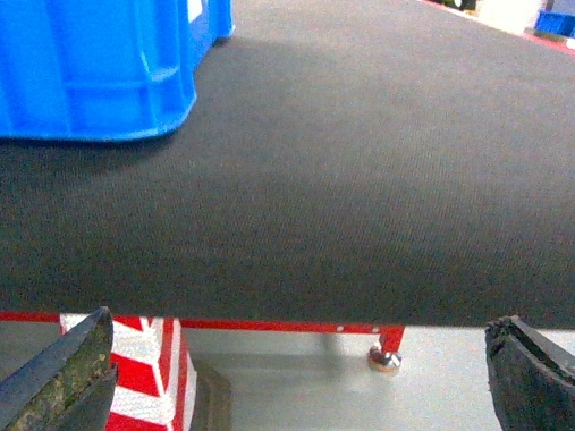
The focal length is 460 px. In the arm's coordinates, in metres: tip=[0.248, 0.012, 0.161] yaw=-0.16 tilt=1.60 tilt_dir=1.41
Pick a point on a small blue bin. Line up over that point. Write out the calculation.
Small blue bin: at (30, 37)
Where the gripper would land: (295, 408)
Error right in the image ~ -0.122 m
Error up in the image ~ 0.154 m
Image right, in the arm's axes = (cos(yaw), sin(yaw)) = (cos(-0.16), sin(-0.16)) = (0.987, -0.159)
Image up, in the arm's axes = (-sin(yaw), cos(yaw)) = (0.159, 0.987)
Move = error right * image right + error up * image up = -0.122 * (0.987, -0.159) + 0.154 * (0.159, 0.987) = (-0.096, 0.171) m
Goal = tip + move = (0.248, 0.012) + (-0.096, 0.171) = (0.152, 0.183) m
Length of the move = sqrt((-0.096)**2 + 0.171**2) = 0.196 m
Lined up already (within 0.02 m)? 0.196 >= 0.02, so no
